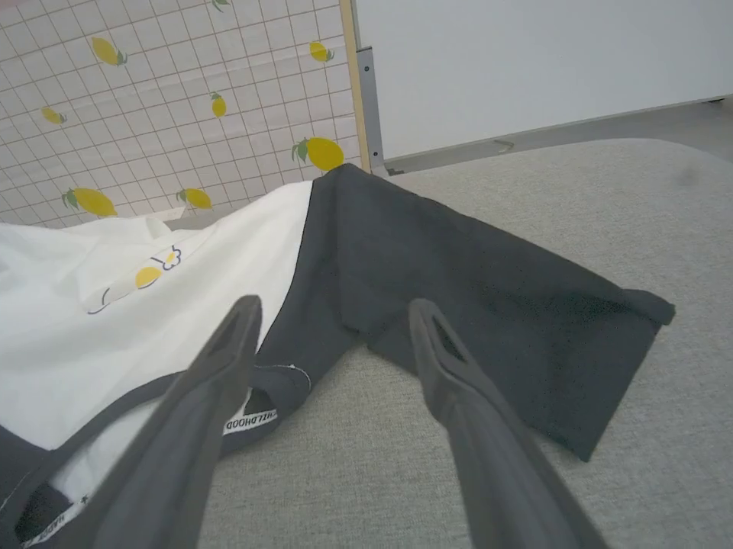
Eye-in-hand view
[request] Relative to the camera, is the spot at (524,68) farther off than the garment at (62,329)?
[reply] yes
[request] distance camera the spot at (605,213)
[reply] 31.1 cm
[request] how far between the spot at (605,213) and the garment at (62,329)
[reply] 41.0 cm
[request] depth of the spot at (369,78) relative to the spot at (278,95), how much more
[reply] 15.2 cm
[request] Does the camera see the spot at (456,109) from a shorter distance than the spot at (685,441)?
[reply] no
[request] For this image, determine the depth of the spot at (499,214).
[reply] 32.1 cm
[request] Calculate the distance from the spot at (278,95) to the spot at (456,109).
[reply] 49.9 cm
